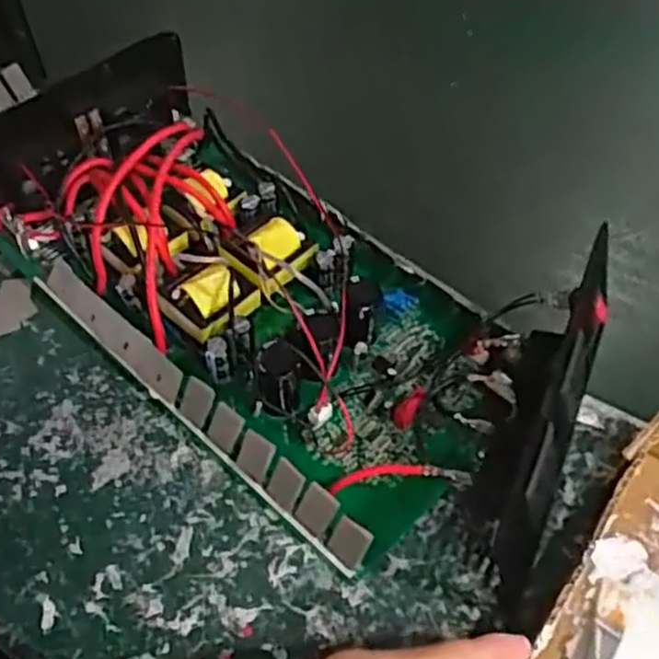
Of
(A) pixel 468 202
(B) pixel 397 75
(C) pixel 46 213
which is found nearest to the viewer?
(C) pixel 46 213

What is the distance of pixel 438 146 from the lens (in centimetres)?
79.4

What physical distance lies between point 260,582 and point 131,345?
156 millimetres

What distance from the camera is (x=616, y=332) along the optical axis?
1162 mm

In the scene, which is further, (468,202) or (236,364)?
(468,202)

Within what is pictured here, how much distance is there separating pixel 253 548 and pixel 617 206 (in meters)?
0.715

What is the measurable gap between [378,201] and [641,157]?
307mm

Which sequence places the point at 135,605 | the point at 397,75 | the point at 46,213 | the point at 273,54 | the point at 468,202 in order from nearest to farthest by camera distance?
the point at 135,605 < the point at 46,213 < the point at 273,54 < the point at 397,75 < the point at 468,202

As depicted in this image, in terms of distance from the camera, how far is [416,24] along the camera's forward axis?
2.090ft

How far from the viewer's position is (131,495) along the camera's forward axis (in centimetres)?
39.1

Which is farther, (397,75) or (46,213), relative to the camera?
(397,75)

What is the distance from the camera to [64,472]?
397mm

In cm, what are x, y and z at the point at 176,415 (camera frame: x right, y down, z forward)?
(-8.8, 4.9, 41.5)

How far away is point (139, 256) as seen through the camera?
444 mm

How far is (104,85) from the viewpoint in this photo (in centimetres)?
47.4

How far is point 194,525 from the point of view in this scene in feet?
1.251

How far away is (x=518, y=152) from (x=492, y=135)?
50 millimetres

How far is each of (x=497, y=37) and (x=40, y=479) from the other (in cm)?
56.9

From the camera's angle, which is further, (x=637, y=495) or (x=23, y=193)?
(x=23, y=193)

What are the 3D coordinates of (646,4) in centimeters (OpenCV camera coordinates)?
(31.0, -32.0, 75.8)

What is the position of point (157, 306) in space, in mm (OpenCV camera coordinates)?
(-104, -14, 436)

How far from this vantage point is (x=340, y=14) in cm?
58.5

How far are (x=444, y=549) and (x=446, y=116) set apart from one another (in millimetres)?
508
